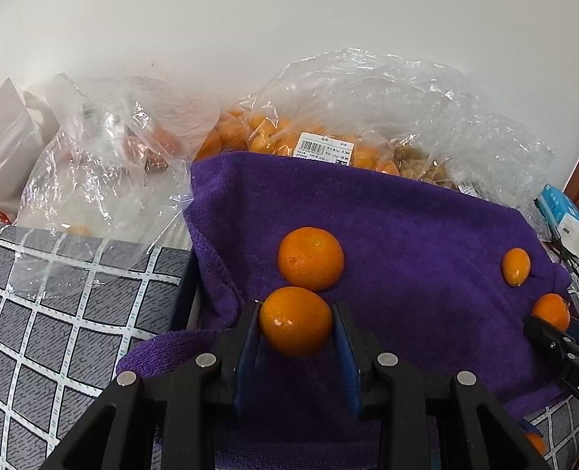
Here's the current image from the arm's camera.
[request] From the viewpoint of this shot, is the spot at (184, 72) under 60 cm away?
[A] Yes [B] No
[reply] [A]
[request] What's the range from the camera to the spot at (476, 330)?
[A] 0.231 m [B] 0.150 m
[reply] [B]
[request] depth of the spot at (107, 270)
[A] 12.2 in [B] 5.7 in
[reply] [B]
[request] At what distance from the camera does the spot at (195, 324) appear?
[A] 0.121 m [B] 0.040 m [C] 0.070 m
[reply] [A]
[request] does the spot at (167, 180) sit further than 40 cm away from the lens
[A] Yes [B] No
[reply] [B]
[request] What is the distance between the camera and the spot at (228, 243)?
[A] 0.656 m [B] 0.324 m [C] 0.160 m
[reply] [C]
